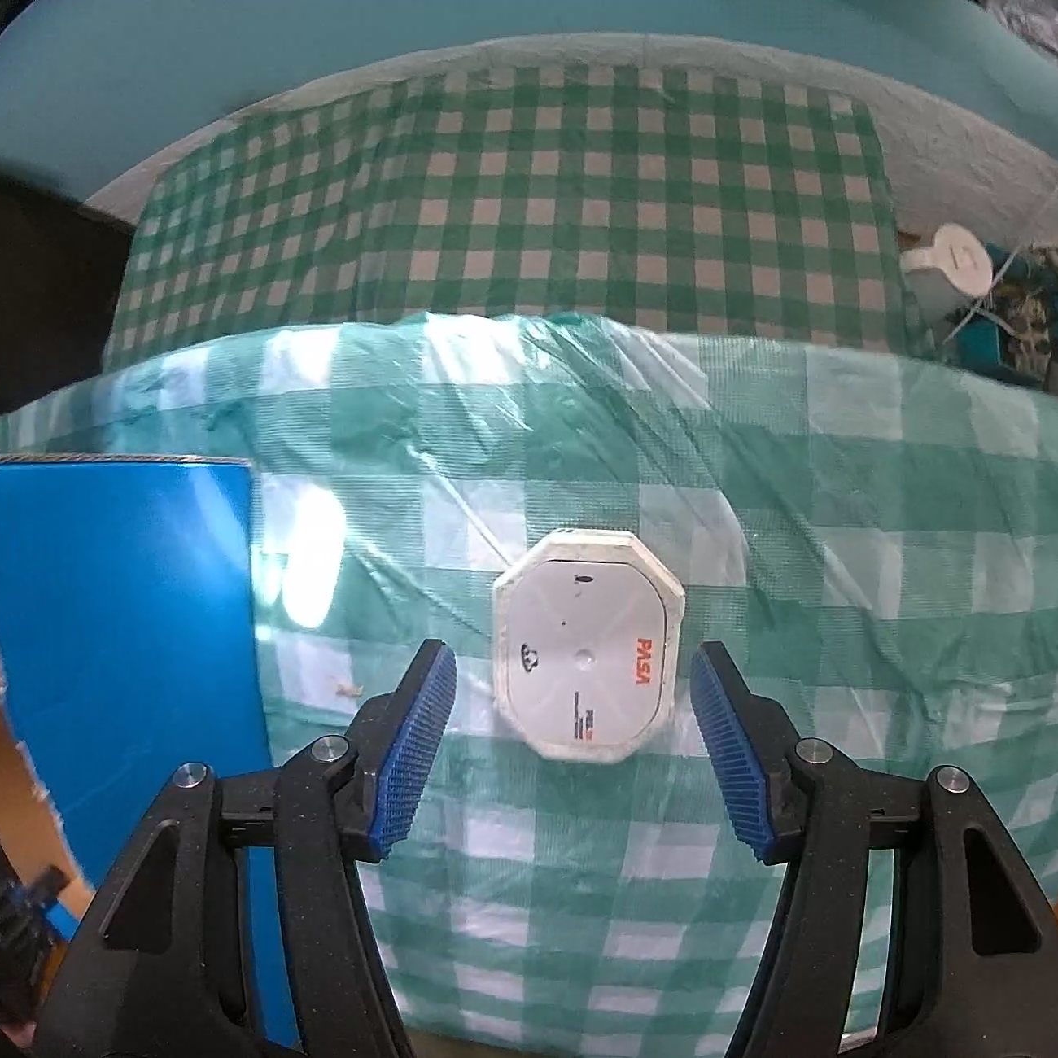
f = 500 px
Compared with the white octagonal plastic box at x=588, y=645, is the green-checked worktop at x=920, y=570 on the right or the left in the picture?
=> right
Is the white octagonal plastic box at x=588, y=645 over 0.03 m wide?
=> yes
